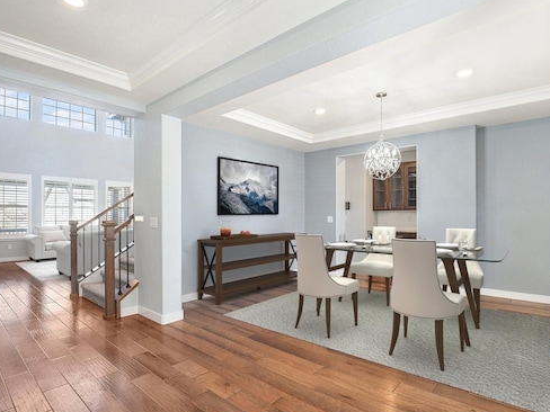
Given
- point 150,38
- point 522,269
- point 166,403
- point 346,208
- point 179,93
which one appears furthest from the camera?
point 346,208

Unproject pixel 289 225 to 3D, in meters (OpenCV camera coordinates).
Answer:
(0.27, 0.39, 6.10)

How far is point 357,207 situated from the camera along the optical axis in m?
7.02

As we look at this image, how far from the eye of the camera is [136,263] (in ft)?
12.6

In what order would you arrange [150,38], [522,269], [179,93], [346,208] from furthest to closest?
[346,208] → [522,269] → [179,93] → [150,38]

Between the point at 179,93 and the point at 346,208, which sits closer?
the point at 179,93

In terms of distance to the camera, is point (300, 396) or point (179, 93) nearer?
point (300, 396)

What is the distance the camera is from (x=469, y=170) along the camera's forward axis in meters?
4.51

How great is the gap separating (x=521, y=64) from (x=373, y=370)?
9.90 feet

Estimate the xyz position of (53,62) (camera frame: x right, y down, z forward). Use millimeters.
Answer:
(-1835, -1185, 2746)

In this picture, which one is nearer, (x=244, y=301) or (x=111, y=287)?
(x=111, y=287)

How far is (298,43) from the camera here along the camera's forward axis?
2.22 meters

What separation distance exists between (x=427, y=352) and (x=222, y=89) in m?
2.81

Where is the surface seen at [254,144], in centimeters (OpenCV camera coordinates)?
(-35, -101, 543)

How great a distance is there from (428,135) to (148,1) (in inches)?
166

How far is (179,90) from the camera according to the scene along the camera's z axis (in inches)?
127

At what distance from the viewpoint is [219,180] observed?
4.85 metres

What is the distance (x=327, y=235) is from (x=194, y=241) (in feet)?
8.66

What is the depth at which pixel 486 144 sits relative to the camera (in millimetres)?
4588

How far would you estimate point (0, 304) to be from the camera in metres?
4.08

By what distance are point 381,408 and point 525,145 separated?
13.6 ft

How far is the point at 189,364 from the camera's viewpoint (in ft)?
8.03

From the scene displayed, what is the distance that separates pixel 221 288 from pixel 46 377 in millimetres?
2158
